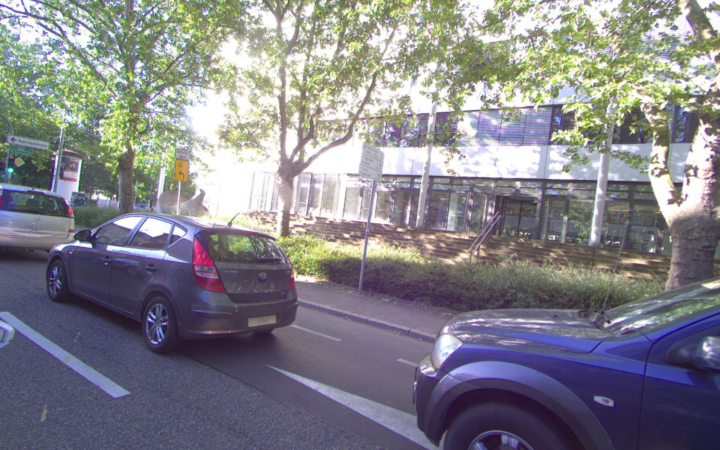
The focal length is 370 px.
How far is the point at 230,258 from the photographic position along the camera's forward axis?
423cm

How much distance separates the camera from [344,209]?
25.9 meters

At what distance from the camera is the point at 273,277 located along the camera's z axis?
4556 millimetres

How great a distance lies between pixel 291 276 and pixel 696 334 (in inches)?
159

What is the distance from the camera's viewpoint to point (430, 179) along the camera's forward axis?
22550 millimetres

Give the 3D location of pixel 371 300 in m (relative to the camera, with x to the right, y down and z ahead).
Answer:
(0.23, 1.48, 8.73)

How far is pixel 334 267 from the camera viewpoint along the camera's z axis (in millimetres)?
10221

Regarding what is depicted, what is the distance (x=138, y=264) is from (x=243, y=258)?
3.97ft

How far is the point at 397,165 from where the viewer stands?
928 inches

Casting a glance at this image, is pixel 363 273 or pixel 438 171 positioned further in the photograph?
pixel 438 171

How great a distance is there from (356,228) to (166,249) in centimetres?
1503

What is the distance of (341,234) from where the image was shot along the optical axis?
18.6 m

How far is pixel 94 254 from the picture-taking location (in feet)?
15.9

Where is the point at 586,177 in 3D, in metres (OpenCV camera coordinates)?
(11.03, -2.72, 18.13)

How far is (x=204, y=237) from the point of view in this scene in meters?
4.13

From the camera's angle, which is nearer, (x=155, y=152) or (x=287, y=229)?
(x=287, y=229)

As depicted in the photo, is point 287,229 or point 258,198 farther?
point 258,198

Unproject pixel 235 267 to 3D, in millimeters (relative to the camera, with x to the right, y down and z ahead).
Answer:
(-1410, 349, 4139)

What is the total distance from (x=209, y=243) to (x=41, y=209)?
7.46m

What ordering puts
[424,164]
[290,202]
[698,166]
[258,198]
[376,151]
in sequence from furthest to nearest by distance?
[258,198], [424,164], [290,202], [376,151], [698,166]

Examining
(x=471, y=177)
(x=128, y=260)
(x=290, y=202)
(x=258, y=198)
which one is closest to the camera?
(x=128, y=260)

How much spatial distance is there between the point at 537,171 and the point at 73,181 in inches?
1130

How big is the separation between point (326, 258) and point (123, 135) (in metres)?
10.6
